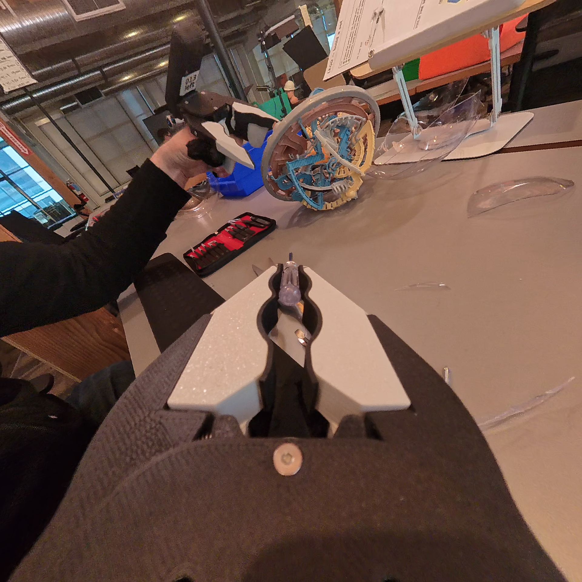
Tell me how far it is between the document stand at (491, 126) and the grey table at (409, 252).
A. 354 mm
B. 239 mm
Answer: A.
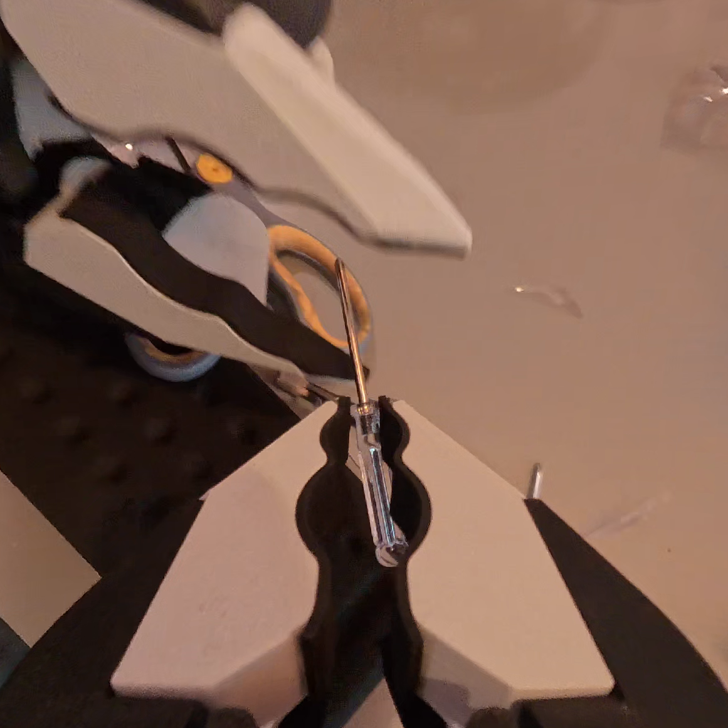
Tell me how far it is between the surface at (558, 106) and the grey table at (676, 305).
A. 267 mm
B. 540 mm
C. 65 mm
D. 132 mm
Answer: D.
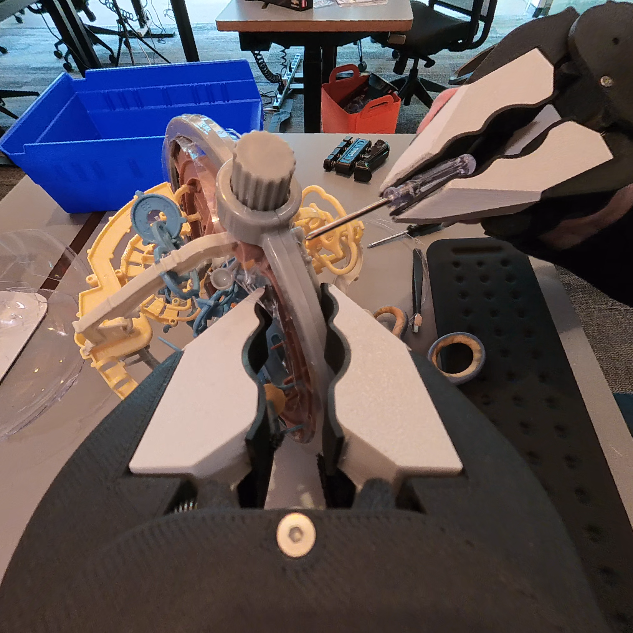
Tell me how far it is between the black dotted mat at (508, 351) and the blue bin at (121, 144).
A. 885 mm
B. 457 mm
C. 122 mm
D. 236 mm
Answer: B.
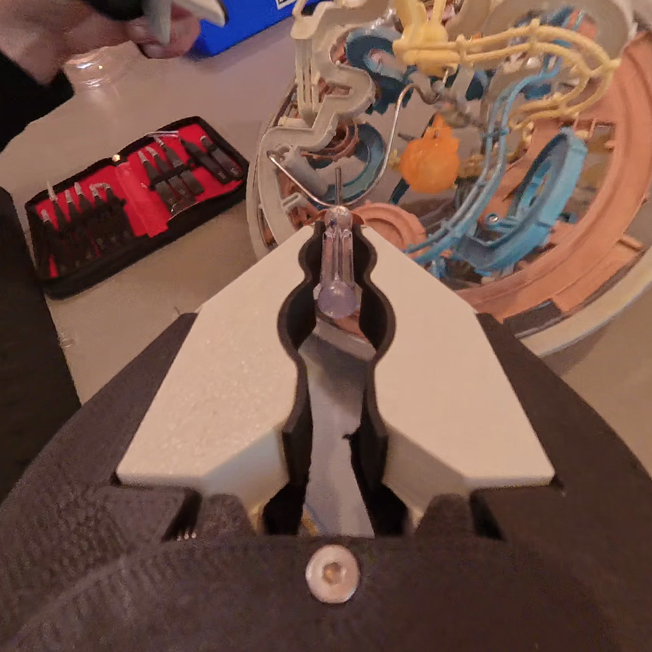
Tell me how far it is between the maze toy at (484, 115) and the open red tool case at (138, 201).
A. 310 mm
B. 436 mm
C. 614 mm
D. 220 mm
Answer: A.
